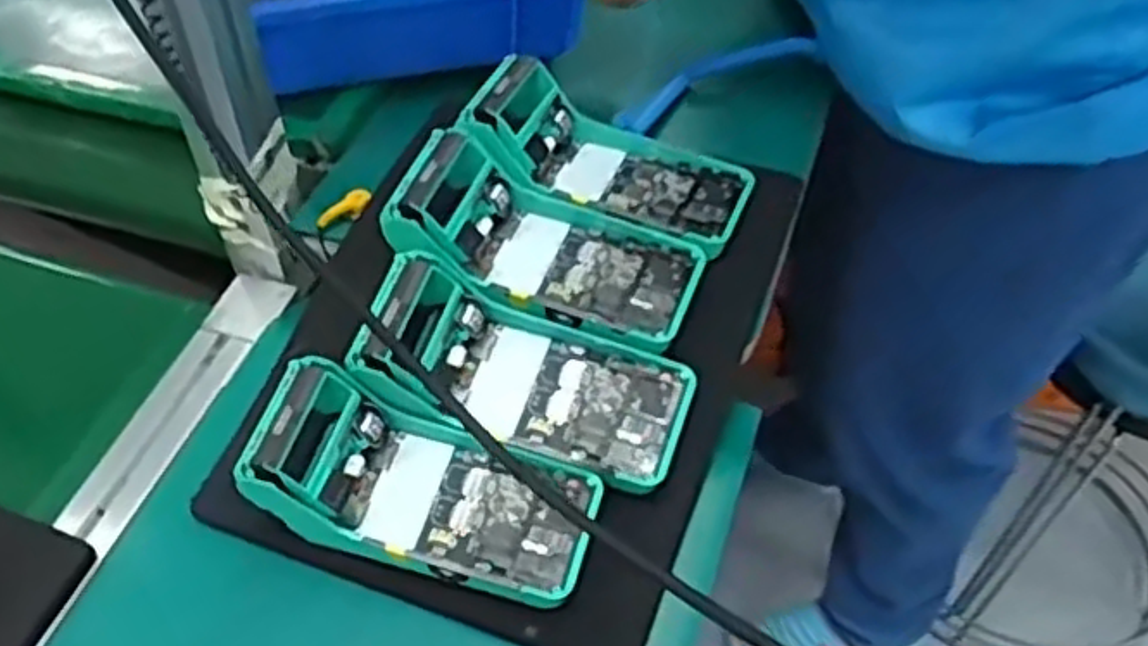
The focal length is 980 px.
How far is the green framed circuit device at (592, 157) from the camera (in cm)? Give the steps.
Edges: (475, 95), (734, 233)
Real size ≈ 17.9 cm
Size in the image = sqrt((734 - 475)^2 + (233 - 95)^2) = 293 px
Distance = focal length * real size / size in the image = 980 * 17.9 / 293 = 59.9 cm
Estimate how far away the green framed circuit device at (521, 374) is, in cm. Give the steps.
Edges: (373, 307), (679, 440)
Real size ≈ 18.2 cm
Size in the image = sqrt((679 - 373)^2 + (440 - 307)^2) = 334 px
Distance = focal length * real size / size in the image = 980 * 18.2 / 334 = 53.4 cm
